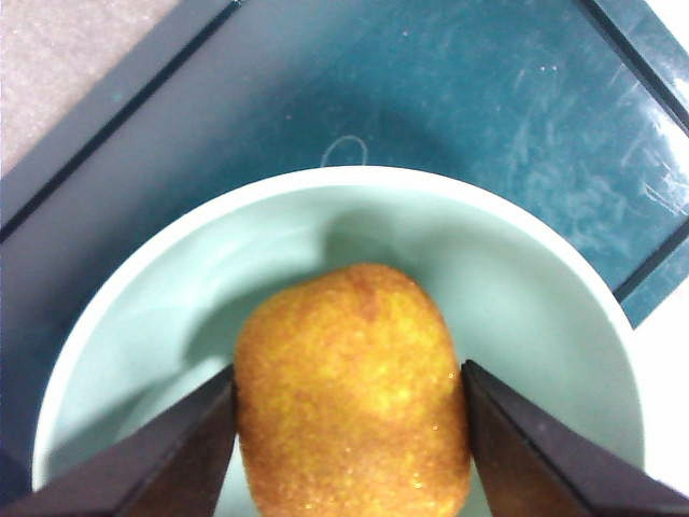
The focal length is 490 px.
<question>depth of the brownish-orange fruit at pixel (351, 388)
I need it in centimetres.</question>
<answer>10.4 cm</answer>
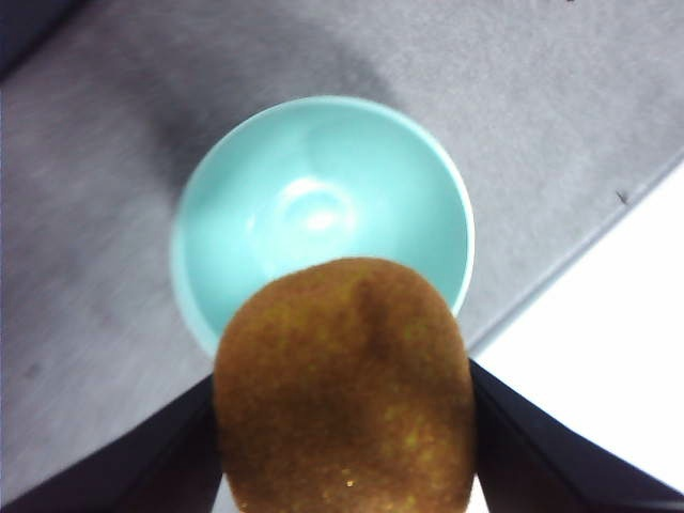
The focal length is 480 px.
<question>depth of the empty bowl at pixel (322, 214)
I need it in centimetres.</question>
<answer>24.8 cm</answer>
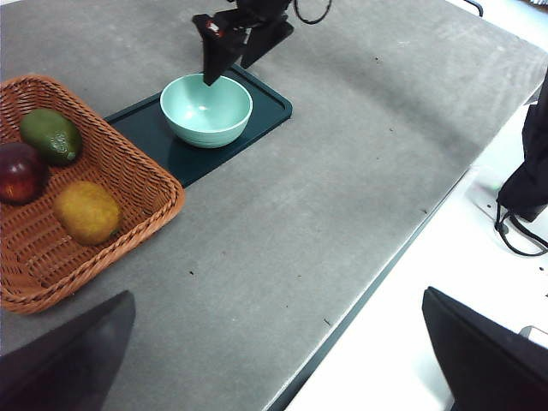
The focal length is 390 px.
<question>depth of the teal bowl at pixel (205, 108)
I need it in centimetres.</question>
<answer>57.3 cm</answer>
